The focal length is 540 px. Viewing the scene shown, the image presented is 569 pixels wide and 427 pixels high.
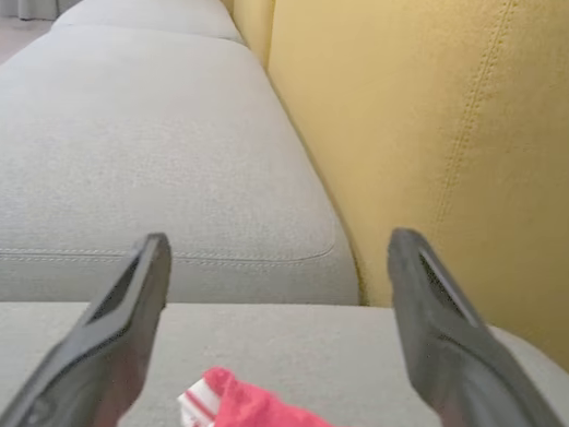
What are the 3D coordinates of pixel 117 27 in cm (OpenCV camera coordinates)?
(-41.3, -45.8, 130.7)

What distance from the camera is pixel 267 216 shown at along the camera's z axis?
0.57m

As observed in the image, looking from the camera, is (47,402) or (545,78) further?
(545,78)

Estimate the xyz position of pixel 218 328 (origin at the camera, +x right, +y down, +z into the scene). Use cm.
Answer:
(-4.6, 8.0, 37.5)

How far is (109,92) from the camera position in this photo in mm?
803

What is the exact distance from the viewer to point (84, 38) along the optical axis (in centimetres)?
116.2

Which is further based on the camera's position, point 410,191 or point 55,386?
point 410,191

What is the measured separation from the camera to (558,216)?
0.49 m

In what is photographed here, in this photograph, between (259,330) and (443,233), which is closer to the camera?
(259,330)

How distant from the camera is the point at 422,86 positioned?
0.50 m

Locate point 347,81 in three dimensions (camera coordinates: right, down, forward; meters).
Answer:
(0.083, -0.175, 0.713)

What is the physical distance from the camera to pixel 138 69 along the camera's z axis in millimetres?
951

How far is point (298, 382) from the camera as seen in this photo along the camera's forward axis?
12.93 inches

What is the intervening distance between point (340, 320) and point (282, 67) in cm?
90.2

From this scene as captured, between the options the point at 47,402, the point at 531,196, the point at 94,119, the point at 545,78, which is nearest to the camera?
the point at 47,402

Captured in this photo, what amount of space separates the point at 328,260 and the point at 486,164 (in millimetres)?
184

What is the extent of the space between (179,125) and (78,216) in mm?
254

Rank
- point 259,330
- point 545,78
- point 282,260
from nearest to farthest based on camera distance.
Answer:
point 259,330 → point 545,78 → point 282,260

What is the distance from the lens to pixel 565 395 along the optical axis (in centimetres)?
37.7

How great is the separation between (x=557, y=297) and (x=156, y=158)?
449 mm

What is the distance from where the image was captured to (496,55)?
436 mm

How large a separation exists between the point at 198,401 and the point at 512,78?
0.35m

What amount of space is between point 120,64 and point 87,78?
0.383 feet
